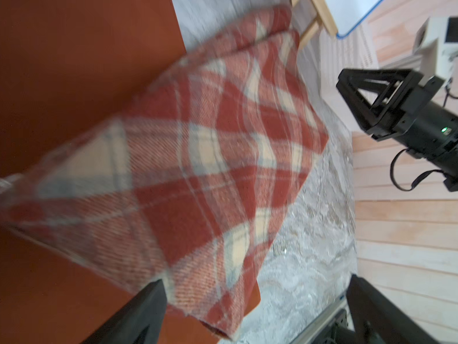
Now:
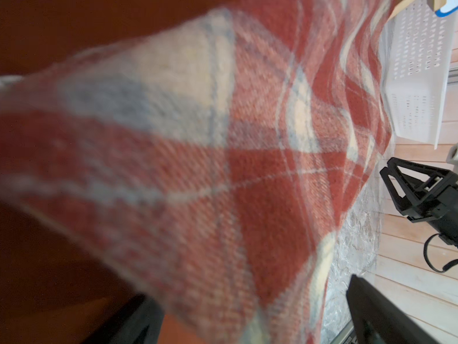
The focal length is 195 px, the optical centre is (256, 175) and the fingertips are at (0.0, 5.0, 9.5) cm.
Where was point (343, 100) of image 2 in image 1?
[256, 124]
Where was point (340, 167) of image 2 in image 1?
[248, 176]
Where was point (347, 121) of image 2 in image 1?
[256, 141]
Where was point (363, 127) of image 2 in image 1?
[282, 139]
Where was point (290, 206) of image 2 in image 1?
[191, 210]
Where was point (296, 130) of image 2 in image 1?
[202, 161]
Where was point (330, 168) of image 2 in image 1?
[238, 179]
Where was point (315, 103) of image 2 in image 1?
[223, 136]
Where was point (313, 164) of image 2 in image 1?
[223, 180]
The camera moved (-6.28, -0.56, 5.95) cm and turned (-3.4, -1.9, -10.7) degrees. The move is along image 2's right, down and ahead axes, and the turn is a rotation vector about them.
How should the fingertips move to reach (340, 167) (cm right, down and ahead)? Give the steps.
In image 1: (248, 176)
Lens distortion: small
With the camera's turn undone = (248, 176) rotated by (3.4, 1.9, 10.7) degrees = (255, 164)
Disparity in x = 255 - 340 = -85 px
Pixels from centre = 255 - 256 = -1 px
Depth = (focal length * move right - pixels from centre * move ahead) / disparity = (195 * (-6.28) - (-1) * 5.95) / (-85) = (-1224.6 - (-5.95)) / (-85) = -1218.65 / (-85) = 14.3 cm
Right of the camera = (x - centre x) * depth / focal length = (340 - 256) * 14.3 / 195 = 6.2 cm
Down from the camera = (y - centre y) * depth / focal length = (167 - 175) * 14.3 / 195 = -0.6 cm
Offset = (right, down, depth) - fingertips = (6.2, -0.6, 14.3) - (0.0, 5.0, 9.5) = (6.2, -5.6, 4.8) cm
Would the fingertips close on that exact spot? no
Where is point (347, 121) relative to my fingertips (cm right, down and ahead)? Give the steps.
In image 1: (256, 141)
Lens distortion: small
With the camera's turn undone = (256, 141) rotated by (3.4, 1.9, 10.7) degrees = (270, 130)
Disparity in x = 270 - 347 = -77 px
Pixels from centre = 270 - 256 = 14 px
Depth = (focal length * move right - pixels from centre * move ahead) / disparity = (195 * (-6.28) - 14 * 5.95) / (-77) = (-1224.6 - 83.3) / (-77) = -1307.9 / (-77) = 17.0 cm
Right of the camera ≈ 7.9 cm
Down from the camera ≈ -4.5 cm
Offset = (right, down, depth) - fingertips = (7.9, -4.5, 17.0) - (0.0, 5.0, 9.5) = (7.9, -9.5, 7.5) cm
Would the fingertips close on that exact spot? no
